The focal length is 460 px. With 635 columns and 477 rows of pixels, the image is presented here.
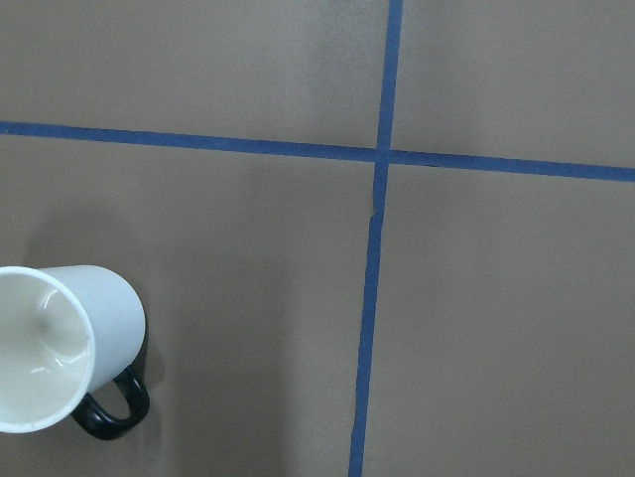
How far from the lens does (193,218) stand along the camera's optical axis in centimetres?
34.7

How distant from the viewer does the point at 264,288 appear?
34.6 cm

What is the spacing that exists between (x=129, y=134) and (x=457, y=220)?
0.837ft

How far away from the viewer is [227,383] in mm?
347

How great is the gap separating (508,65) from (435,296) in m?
0.180

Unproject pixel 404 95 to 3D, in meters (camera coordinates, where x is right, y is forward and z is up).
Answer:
(0.064, 0.342, 0.105)

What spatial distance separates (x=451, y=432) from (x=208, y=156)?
276mm

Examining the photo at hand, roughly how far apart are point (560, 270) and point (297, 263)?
0.641 feet

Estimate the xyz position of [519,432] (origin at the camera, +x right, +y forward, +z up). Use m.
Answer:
(0.150, 0.342, -0.146)

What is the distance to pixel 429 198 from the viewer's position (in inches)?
13.48

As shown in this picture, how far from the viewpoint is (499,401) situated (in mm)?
342

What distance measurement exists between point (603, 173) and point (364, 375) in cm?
23.2

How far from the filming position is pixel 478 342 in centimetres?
34.2

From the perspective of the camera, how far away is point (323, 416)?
0.345 metres

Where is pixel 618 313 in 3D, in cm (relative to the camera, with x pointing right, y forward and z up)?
(22.3, 34.0, -5.7)

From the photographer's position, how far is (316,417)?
345 millimetres

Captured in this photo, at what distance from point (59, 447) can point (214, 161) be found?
0.249m

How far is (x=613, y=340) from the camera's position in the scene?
0.340m
